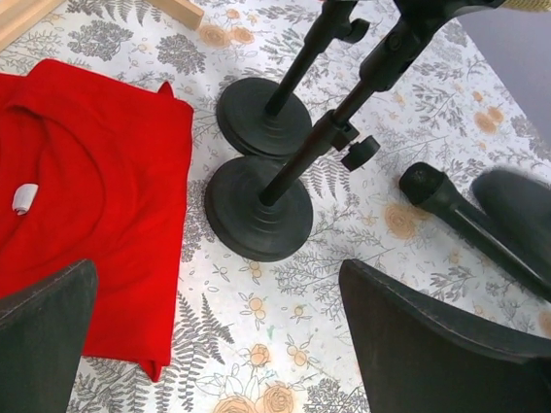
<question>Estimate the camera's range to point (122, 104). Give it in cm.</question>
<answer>36.7 cm</answer>
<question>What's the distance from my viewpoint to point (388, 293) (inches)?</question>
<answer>4.4 in</answer>
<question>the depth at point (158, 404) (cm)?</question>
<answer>30.2 cm</answer>
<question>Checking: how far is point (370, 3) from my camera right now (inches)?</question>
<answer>27.3 in</answer>
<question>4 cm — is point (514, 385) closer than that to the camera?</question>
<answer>No</answer>
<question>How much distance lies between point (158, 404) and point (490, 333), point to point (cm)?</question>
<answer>28.1 cm</answer>
